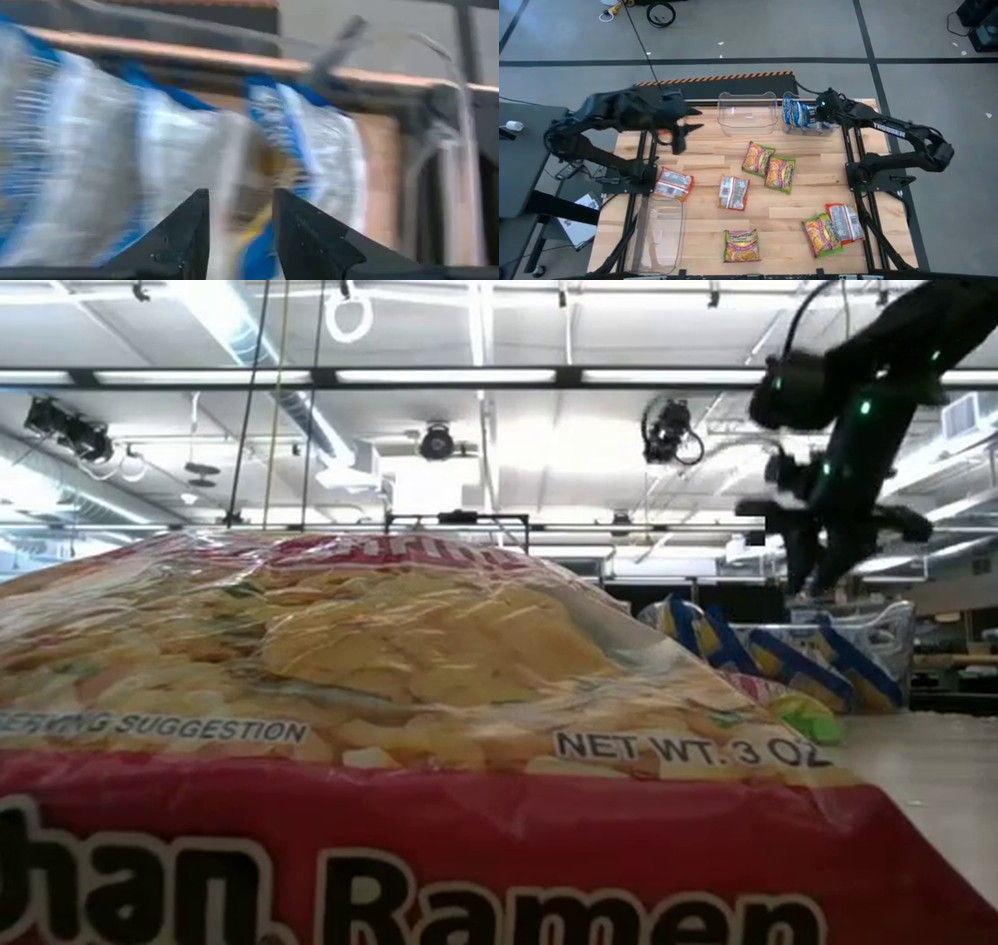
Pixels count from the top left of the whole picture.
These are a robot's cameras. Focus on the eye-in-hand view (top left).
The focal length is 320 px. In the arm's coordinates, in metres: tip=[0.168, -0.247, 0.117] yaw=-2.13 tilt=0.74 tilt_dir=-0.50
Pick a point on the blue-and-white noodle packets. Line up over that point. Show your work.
Blue-and-white noodle packets: pixel (99, 154)
Going straight down, the gripper lands at: (240, 227)
Gap right in the image ≈ -0.074 m
Gap up in the image ≈ 0.035 m
Image right, in the arm's axes = (cos(yaw), sin(yaw)) = (cos(-2.13), sin(-2.13)) = (-0.531, -0.848)
Image up, in the arm's axes = (-sin(yaw), cos(yaw)) = (0.848, -0.531)
Move = gap right × image right + gap up × image up = -0.074 × (-0.531, -0.848) + 0.035 × (0.848, -0.531) = (0.069, 0.044) m
New position = tip + move = (0.168, -0.247) + (0.069, 0.044) = (0.237, -0.203) m
Distance to move = √(0.069² + 0.044²) = 0.082 m
Lined up already (within 0.02 m)? 0.082 ≥ 0.02, so no
